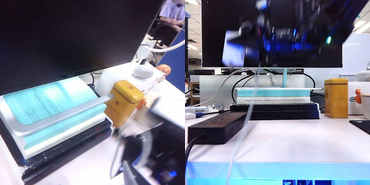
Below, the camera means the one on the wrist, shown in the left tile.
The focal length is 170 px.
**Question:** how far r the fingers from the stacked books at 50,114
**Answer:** approx. 32.0cm

